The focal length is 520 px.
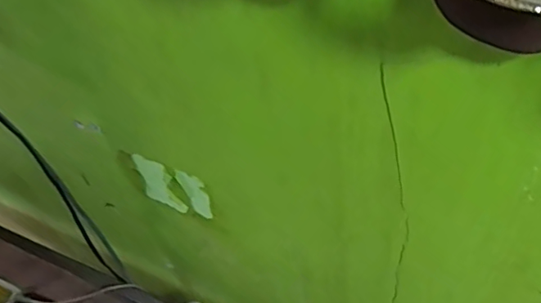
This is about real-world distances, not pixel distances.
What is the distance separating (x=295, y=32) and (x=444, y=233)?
0.18 m

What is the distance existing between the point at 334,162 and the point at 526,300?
18.9 centimetres

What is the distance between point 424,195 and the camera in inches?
13.94

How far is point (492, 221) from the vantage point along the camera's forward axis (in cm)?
33.4

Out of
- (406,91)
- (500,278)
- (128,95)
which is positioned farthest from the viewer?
(128,95)

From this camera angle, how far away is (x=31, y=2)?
46.1 centimetres

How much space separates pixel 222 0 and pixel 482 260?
257mm

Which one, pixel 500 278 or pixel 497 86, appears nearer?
pixel 497 86

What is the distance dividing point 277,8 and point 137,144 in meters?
0.29

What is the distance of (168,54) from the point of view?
0.41 meters

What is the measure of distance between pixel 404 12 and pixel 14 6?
0.35m

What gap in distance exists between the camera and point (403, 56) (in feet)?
0.91

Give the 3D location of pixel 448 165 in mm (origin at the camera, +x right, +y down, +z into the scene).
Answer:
(114, 8, 317)

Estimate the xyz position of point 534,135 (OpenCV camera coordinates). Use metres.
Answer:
(0.144, -0.010, 0.266)

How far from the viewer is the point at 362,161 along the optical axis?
0.36 metres

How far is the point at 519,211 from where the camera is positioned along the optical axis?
1.015ft

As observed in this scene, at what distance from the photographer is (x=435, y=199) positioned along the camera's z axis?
351mm

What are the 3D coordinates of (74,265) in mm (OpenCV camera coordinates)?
(-323, 196, 917)

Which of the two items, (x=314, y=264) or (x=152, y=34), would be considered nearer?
(x=152, y=34)

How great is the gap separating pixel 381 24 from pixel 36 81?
0.42 m

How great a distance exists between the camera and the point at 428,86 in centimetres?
28.1

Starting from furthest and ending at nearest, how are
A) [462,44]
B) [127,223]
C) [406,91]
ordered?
[127,223]
[406,91]
[462,44]

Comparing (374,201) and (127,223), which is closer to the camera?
(374,201)
